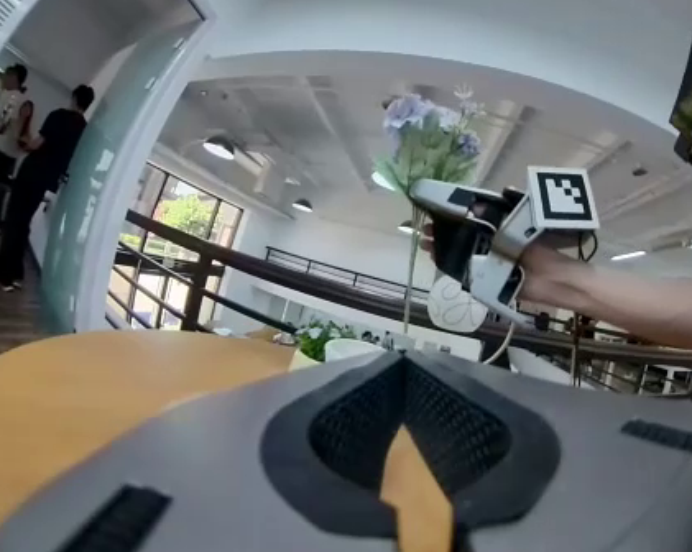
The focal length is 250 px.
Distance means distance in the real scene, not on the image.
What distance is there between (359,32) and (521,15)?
35.87 inches

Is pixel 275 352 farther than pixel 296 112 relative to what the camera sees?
No

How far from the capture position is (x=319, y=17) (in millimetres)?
1006

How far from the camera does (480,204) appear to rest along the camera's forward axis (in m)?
0.22

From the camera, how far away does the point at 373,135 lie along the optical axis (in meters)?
3.81

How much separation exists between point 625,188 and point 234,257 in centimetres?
541.3

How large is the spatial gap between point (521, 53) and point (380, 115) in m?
2.92

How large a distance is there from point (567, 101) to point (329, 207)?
585.6 centimetres

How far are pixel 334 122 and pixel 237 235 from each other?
3.75 m

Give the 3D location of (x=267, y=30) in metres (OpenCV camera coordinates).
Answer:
(-0.580, -1.484, 1.107)

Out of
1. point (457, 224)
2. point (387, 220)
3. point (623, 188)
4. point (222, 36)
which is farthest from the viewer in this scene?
point (387, 220)

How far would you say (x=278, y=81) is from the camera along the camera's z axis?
2772 millimetres

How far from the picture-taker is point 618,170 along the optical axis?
7.033 feet

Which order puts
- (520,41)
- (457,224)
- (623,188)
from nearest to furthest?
(457,224) → (520,41) → (623,188)

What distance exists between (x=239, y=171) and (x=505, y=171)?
5.44 metres

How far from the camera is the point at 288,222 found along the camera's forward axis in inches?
258.88

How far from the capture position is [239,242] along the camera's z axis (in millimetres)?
5947

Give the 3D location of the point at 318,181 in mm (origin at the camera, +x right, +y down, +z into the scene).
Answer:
(-796, -2472, 6317)

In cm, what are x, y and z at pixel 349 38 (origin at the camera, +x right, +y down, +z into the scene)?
(-4.1, -120.5, 93.9)

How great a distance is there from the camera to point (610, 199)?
2845mm

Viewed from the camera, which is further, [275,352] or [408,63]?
[408,63]

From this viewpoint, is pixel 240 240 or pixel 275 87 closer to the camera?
pixel 275 87

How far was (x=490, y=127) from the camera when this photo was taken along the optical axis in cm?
275.7
